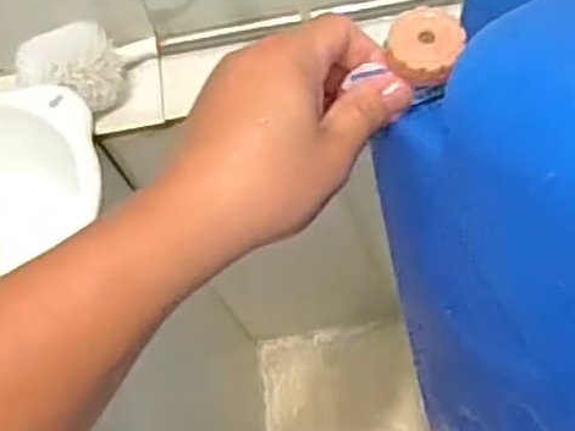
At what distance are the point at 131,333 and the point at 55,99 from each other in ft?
1.134

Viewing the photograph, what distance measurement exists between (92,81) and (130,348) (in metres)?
0.403

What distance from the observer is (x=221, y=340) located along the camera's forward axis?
36.76 inches

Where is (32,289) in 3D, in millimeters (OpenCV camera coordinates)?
(-90, 26, 314)

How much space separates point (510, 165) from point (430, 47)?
0.113m

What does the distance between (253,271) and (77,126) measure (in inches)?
31.59

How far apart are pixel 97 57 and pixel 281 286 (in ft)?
2.482

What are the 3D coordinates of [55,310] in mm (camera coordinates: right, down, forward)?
(-79, 33, 305)

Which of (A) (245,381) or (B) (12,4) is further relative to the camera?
(A) (245,381)

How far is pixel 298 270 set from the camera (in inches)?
54.67

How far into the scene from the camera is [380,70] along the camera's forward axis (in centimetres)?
40.3

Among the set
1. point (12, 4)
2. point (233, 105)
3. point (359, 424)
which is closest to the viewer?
point (233, 105)

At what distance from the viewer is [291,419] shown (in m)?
0.984

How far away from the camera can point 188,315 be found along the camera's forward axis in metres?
0.858

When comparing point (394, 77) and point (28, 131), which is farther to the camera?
point (28, 131)

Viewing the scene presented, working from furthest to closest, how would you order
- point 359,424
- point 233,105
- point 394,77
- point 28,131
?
point 359,424
point 28,131
point 394,77
point 233,105

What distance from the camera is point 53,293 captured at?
31.1 centimetres

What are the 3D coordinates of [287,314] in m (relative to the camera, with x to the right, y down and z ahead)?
(0.002, 0.161, 1.389)

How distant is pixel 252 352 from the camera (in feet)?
3.289

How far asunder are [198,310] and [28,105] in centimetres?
32.6

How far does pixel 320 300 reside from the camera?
1385 mm

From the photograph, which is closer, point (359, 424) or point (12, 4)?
point (12, 4)

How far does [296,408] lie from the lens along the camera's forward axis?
99.1cm
